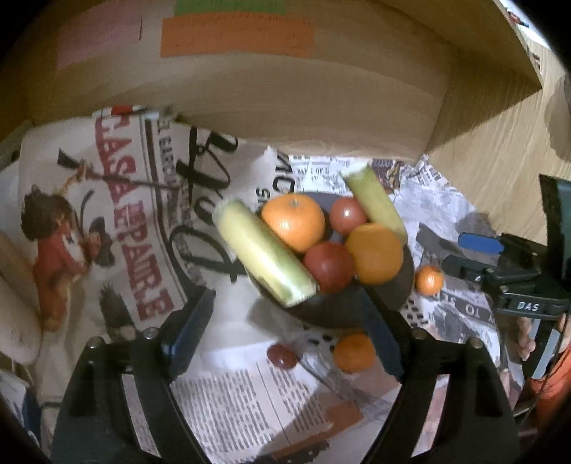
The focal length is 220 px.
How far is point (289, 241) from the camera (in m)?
0.201
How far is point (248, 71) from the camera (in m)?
0.237
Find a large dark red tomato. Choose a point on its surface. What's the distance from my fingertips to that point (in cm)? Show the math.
Where the fingertips would meet: pixel (285, 287), depth ≈ 13.1 cm
Large dark red tomato: pixel (328, 261), depth ≈ 17.8 cm
Ahead = object depth - fingertip depth = 17.8 - 13.1 = 4.7 cm
Right of the fingertips ≈ 3.5 cm
Down from the fingertips ≈ -0.9 cm
Distance = sqrt(ahead^2 + right^2 + down^2) = sqrt(4.7^2 + 3.5^2 + (-0.9)^2) = 5.9 cm
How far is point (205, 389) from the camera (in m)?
0.127
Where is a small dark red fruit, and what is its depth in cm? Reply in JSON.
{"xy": [280, 355], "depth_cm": 15.0}
